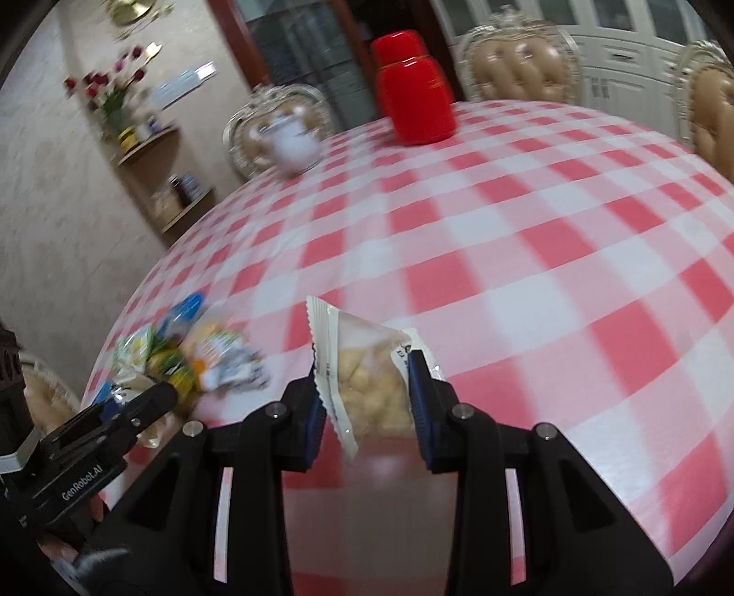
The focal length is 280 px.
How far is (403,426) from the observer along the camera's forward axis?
106mm

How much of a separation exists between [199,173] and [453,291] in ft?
4.202

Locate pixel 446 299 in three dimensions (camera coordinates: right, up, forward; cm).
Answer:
(5.5, -0.8, 19.9)

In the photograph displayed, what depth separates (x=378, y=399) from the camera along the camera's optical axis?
110 millimetres

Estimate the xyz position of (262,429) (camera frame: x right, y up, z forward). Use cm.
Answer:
(-3.1, -4.0, 6.9)

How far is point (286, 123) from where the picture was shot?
1.727ft

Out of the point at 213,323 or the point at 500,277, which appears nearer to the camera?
the point at 500,277

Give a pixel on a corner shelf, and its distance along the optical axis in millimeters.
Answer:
(161, 184), 891 millimeters

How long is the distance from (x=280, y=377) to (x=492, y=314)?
0.160m

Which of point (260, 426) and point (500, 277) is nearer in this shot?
point (260, 426)

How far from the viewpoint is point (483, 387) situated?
141 millimetres

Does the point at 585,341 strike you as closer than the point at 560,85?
Yes

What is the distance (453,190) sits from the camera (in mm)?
310

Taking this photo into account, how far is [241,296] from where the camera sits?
31.3 cm

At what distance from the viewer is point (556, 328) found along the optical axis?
14.5 centimetres

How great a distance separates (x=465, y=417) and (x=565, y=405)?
0.086m

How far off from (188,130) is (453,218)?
125.3 centimetres

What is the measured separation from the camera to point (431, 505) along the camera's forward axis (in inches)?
4.12
